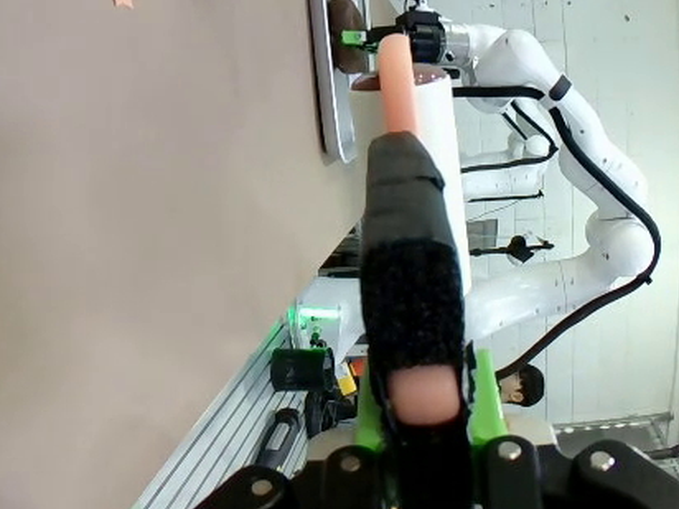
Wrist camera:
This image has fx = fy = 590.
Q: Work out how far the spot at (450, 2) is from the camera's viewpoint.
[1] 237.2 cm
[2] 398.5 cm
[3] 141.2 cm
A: [2]
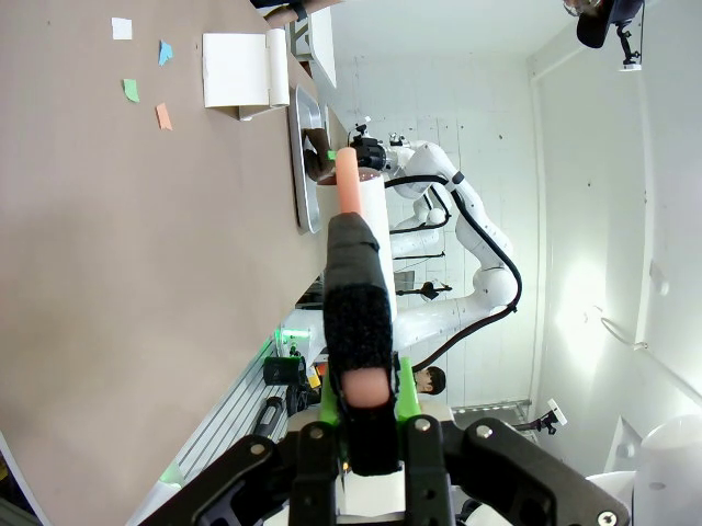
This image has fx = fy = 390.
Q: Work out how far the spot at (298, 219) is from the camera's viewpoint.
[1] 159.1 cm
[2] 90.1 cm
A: [2]
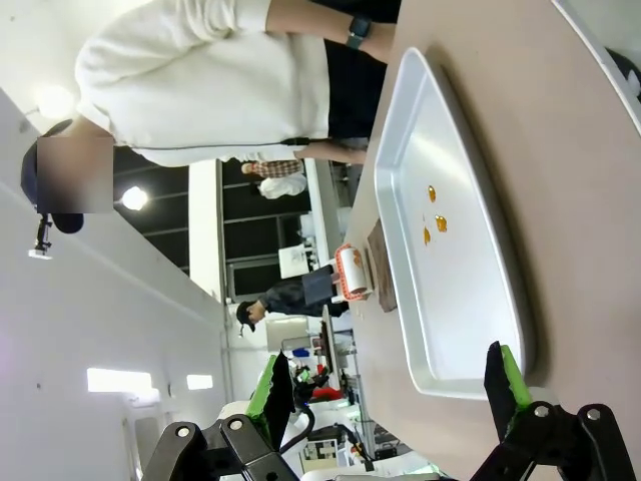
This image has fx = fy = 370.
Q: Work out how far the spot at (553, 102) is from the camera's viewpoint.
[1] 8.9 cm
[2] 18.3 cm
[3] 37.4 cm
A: [2]
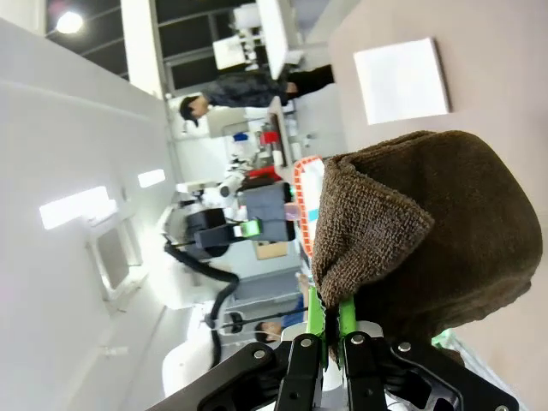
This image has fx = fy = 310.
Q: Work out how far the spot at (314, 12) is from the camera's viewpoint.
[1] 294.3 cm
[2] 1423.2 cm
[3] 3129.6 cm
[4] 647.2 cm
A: [1]
